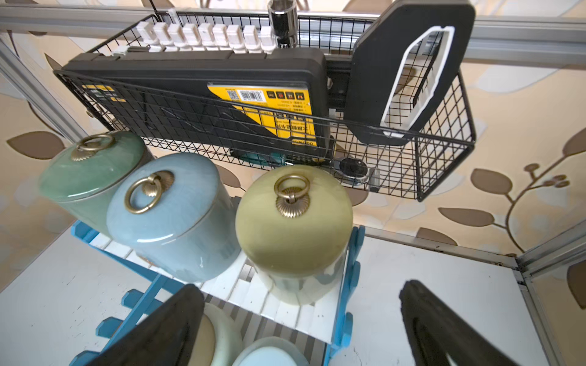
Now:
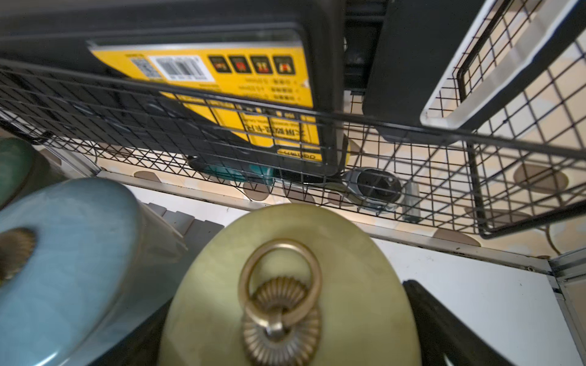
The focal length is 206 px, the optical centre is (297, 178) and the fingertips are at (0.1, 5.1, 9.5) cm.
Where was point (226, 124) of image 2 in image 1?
[265, 124]
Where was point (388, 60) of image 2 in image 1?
[355, 92]
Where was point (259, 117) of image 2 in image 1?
[284, 120]
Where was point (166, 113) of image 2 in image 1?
[231, 117]
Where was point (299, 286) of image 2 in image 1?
[299, 189]
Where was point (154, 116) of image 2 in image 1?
[223, 119]
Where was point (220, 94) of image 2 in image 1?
[267, 107]
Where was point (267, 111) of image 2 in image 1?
[289, 116]
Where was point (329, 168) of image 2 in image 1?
[320, 151]
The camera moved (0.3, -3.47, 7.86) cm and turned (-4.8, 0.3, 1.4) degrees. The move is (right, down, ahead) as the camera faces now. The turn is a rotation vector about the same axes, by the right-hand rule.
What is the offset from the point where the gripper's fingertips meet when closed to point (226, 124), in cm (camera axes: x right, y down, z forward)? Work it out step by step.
Match in image 1: (265, 124)
Lens distortion: small
Corrected for the turn = (265, 124) rotated by (4.8, -0.3, -1.4) degrees = (261, 106)
Shift in x = 261 - 226 = 35 px
Pixels from centre = 261 - 297 = -36 px
Depth = (focal length · move right - pixels from centre · move ahead) / shift = (206 · 0.3 - (-36) · 7.86) / 35 = (61.8 - (-282.96)) / 35 = 344.76 / 35 = 9.9 cm
Right of the camera = (x - centre x) · depth / focal length = (226 - 297) · 9.9 / 206 = -3.4 cm
Down from the camera = (y - centre y) · depth / focal length = (124 - 178) · 9.9 / 206 = -2.6 cm
From the fingertips = (right, down, depth) - fingertips = (-3.4, -2.6, 9.9) - (0.1, 5.1, 9.5) = (-3.5, -7.7, 0.4) cm
Between the fingers? no
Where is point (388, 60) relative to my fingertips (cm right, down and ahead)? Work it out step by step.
Match in image 1: (355, 92)
Lens distortion: small
Corrected for the turn = (355, 92) rotated by (4.8, -0.3, -1.4) degrees = (354, 70)
Shift in x = 354 - 388 = -34 px
Pixels from centre = 354 - 297 = 57 px
Depth = (focal length · move right - pixels from centre · move ahead) / shift = (206 · 0.3 - 57 · 7.86) / (-34) = (61.8 - 448.02) / (-34) = -386.22 / (-34) = 11.4 cm
Right of the camera ≈ 5.0 cm
Down from the camera ≈ -6.1 cm
From the fingertips = (right, down, depth) - fingertips = (5.0, -6.1, 11.4) - (0.1, 5.1, 9.5) = (4.9, -11.2, 1.9) cm
Between the fingers? no
